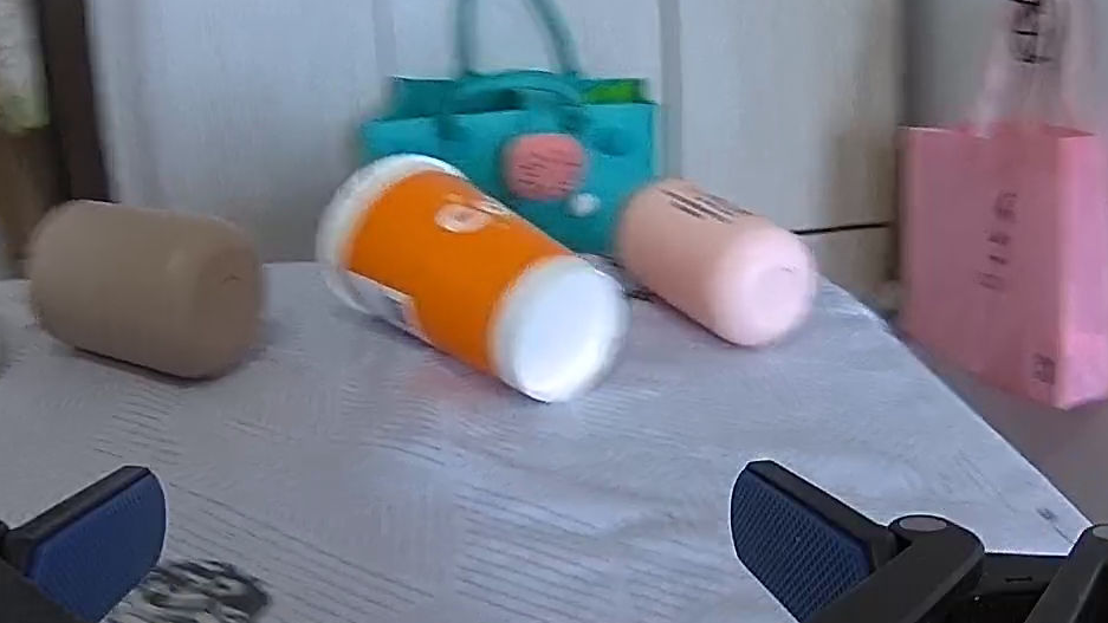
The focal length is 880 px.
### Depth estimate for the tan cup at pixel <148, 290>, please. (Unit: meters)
About 0.375 m

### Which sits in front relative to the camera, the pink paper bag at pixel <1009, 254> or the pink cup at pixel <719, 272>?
The pink cup

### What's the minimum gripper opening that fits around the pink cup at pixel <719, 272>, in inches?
About 2.3 in

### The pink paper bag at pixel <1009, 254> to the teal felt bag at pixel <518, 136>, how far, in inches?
About 20.7 in

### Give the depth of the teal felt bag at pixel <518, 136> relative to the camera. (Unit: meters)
About 0.851 m

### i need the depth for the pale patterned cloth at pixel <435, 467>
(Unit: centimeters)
About 31.6 cm

